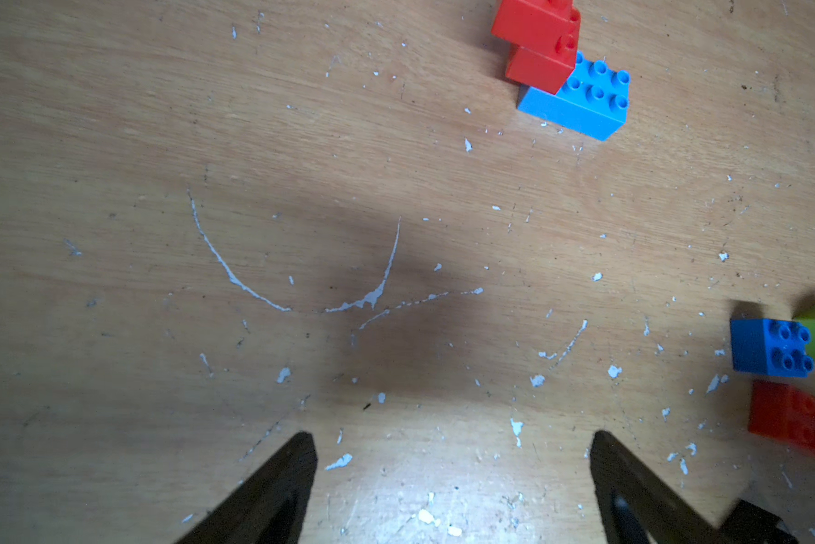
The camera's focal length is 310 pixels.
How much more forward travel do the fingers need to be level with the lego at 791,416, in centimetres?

6.5 cm

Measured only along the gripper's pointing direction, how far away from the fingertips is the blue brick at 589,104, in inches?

5.6 in

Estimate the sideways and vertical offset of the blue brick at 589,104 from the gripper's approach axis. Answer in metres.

0.086 m right / 0.088 m up

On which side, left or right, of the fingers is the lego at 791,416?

right

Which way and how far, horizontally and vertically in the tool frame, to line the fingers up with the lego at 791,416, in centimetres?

20.8 cm right / 6.8 cm down

